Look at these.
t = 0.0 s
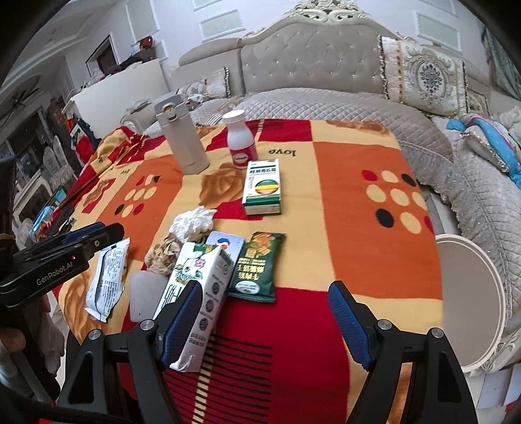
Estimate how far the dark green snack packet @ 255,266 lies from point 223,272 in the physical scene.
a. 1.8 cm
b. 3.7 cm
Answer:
b. 3.7 cm
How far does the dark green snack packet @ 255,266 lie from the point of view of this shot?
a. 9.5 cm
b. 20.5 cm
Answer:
b. 20.5 cm
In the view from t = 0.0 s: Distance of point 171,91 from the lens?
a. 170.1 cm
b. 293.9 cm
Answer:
a. 170.1 cm
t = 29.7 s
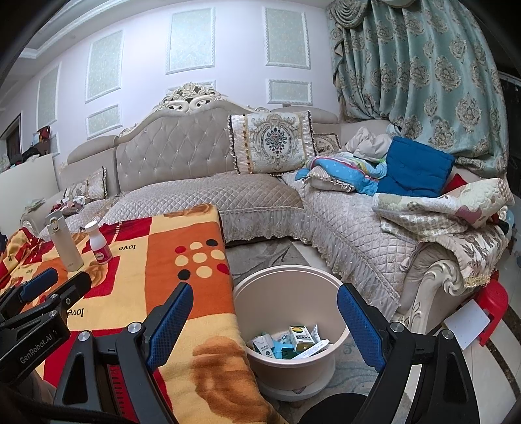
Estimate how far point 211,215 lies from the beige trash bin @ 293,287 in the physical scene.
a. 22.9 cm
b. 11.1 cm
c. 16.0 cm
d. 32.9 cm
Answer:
d. 32.9 cm
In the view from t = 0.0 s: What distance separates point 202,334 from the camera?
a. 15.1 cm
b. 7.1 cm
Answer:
a. 15.1 cm
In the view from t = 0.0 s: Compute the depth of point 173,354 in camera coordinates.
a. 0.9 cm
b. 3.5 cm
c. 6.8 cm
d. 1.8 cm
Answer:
c. 6.8 cm
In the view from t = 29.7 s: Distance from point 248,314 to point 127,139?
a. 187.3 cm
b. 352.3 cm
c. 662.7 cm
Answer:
a. 187.3 cm
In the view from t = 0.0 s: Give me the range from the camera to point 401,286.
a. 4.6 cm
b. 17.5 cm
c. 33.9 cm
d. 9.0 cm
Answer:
b. 17.5 cm
